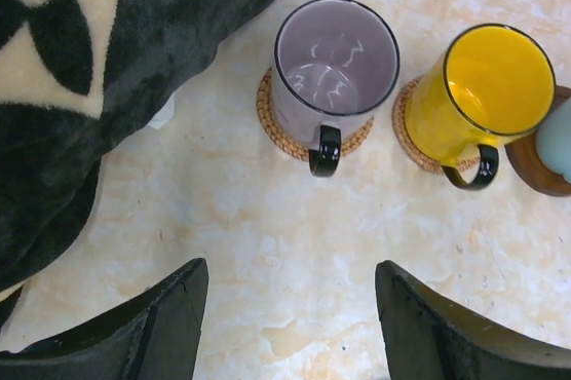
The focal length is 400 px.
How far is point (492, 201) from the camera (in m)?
0.376
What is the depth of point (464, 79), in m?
0.360
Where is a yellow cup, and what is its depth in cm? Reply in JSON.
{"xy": [486, 95], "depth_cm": 35.6}
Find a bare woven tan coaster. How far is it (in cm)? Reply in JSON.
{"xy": [276, 134], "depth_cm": 35.4}
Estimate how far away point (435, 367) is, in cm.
8.6
